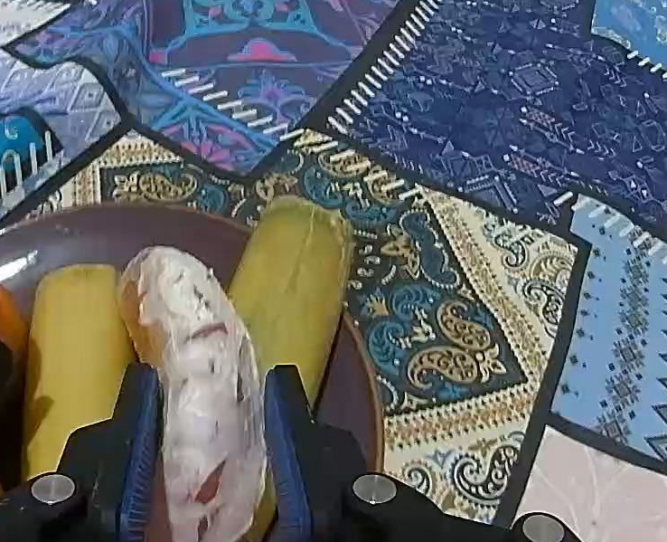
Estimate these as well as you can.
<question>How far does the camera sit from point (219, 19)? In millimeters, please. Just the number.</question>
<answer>322</answer>
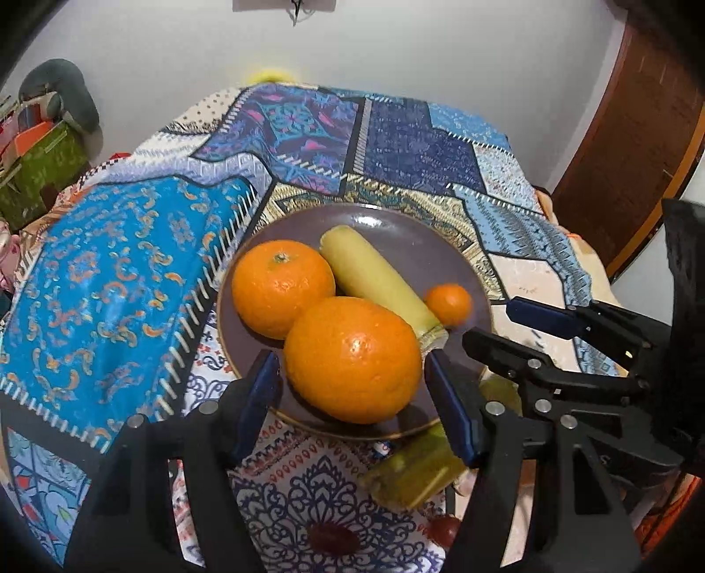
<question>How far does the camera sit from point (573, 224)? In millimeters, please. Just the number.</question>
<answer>1472</answer>
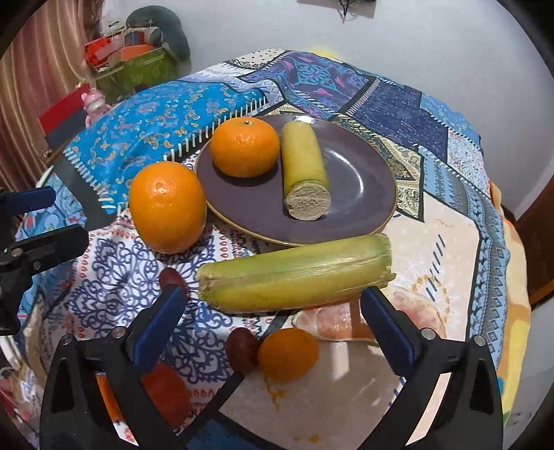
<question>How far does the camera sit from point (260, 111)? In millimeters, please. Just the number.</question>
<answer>266</answer>
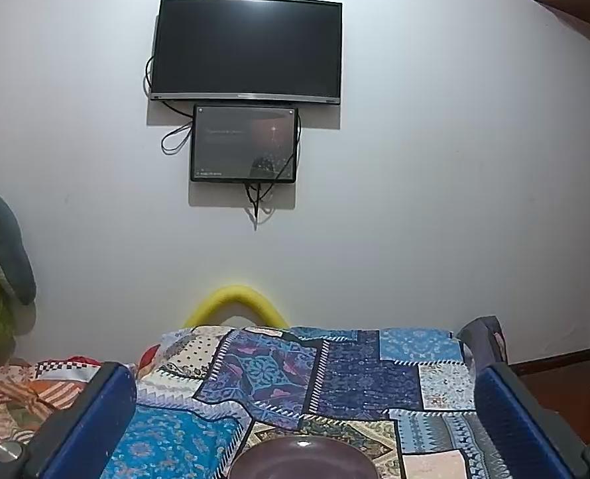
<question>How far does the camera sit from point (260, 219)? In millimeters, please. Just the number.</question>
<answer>1578</answer>
